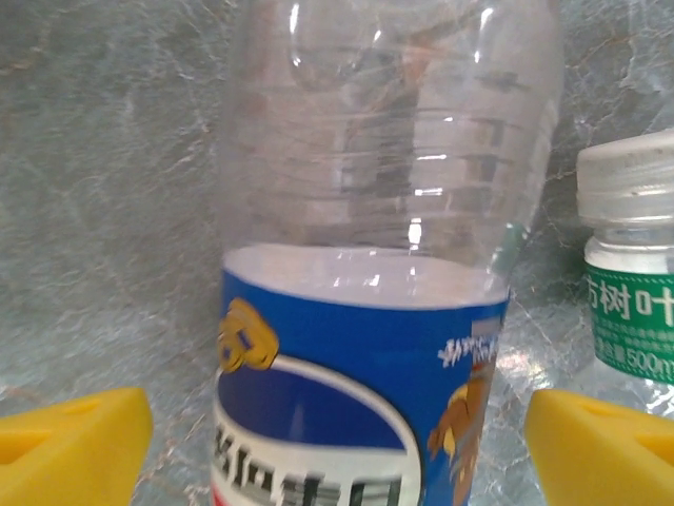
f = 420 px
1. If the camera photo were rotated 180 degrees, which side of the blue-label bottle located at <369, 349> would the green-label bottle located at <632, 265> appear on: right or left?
Left
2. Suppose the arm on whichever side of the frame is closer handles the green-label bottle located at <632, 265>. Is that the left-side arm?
No
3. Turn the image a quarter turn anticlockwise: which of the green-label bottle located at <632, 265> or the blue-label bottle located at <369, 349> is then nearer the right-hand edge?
The blue-label bottle
